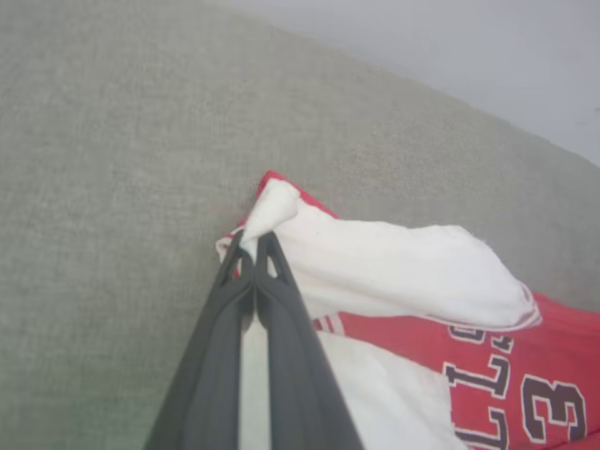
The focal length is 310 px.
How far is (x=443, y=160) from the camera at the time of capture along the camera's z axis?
0.304 meters

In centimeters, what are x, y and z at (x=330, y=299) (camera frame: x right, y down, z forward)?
(1.4, 3.5, 14.9)

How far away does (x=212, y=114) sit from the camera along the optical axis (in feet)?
0.681

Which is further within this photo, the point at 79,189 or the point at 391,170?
the point at 391,170

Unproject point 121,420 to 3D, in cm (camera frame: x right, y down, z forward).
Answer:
(-7.6, 8.4, 12.3)

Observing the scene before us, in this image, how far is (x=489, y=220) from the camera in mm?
294

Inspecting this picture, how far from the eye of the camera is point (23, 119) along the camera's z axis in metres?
0.149

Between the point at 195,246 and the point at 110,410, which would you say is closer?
the point at 110,410

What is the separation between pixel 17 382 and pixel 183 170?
12.8 centimetres

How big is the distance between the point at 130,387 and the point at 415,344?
0.542 ft

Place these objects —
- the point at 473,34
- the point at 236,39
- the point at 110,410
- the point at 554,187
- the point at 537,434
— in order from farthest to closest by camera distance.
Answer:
the point at 473,34, the point at 554,187, the point at 236,39, the point at 537,434, the point at 110,410

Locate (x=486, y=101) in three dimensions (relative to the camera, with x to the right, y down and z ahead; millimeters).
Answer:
(366, -243, 622)

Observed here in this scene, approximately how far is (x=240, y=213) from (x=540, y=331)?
0.850ft

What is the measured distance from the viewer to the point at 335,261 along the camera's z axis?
14.8cm

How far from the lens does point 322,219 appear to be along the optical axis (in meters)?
0.157

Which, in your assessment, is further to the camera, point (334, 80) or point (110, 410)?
point (334, 80)

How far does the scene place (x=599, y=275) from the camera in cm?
35.0

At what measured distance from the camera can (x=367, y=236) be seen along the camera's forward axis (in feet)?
0.528

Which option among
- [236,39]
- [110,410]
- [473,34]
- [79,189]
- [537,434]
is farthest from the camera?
[473,34]

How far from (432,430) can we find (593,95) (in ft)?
2.507

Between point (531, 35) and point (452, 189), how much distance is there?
41.4 centimetres

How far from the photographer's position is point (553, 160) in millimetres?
439

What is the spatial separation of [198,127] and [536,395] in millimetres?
306
